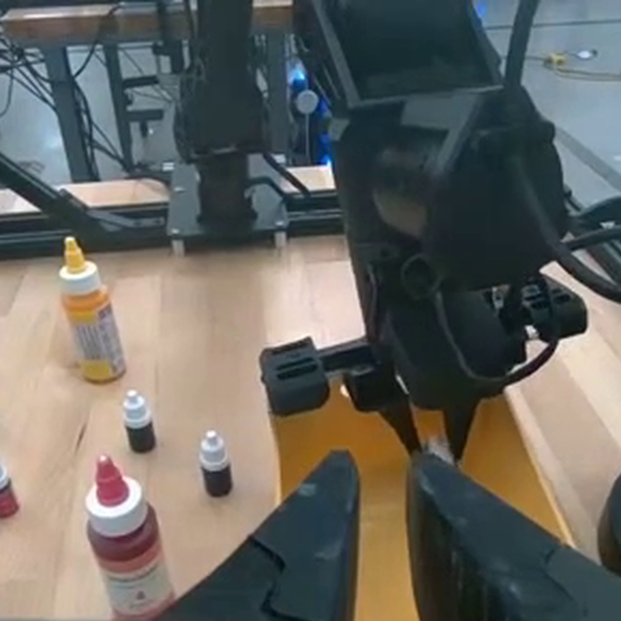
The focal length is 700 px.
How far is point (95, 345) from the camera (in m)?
0.538
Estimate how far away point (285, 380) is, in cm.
37.2
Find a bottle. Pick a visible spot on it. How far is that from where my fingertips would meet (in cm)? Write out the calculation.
Where the fingertips would meet: pixel (379, 499), depth ≈ 10.9 cm
Bottle: pixel (88, 309), depth ≈ 51.8 cm
Ahead = object depth - fingertip depth = 51.8 - 10.9 = 40.9 cm
Right of the fingertips ≈ -17.8 cm
Down from the fingertips ≈ -7.2 cm
Straight-line distance = √(ahead² + right² + down²) = √(40.9² + (-17.8)² + (-7.2)²) = 45.2 cm
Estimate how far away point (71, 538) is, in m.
0.436
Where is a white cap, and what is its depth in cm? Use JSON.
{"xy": [213, 446], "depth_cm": 44.5}
